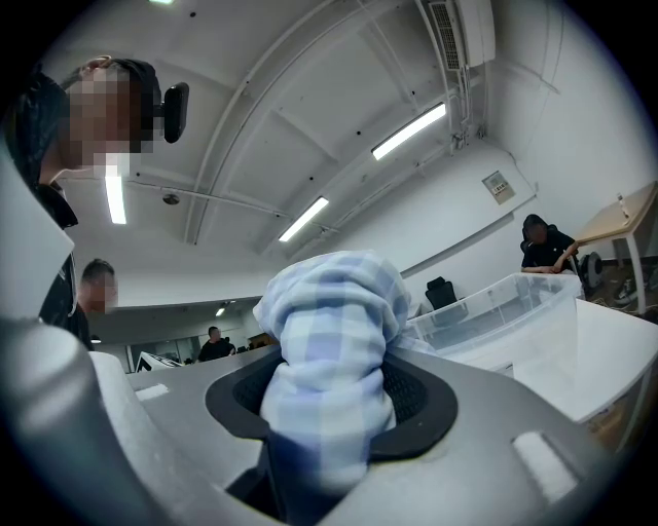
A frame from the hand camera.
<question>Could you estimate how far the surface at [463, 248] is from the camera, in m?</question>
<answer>About 2.257m.</answer>
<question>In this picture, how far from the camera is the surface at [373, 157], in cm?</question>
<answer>About 230.8cm.</answer>
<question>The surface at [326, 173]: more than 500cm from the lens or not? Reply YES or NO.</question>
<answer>NO.</answer>
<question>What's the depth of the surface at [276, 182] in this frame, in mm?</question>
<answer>About 2338mm.</answer>
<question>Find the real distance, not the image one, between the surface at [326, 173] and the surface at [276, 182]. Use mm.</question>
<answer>About 859mm.</answer>
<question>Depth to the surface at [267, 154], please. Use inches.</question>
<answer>About 72.5in.</answer>
